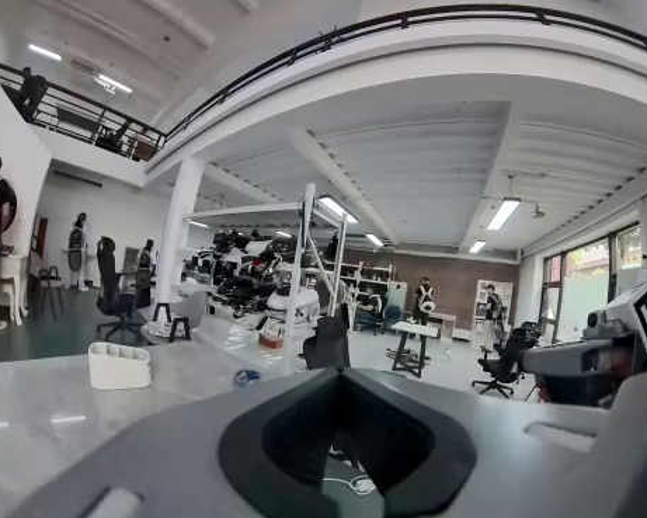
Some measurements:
What's the z-distance of pixel x=253, y=187 from the camera, in feet?
13.4
What's the z-distance of pixel x=470, y=156 from the camera, in feet?
6.4
What's the z-distance of pixel x=174, y=156 from the camera, in feet?
9.5
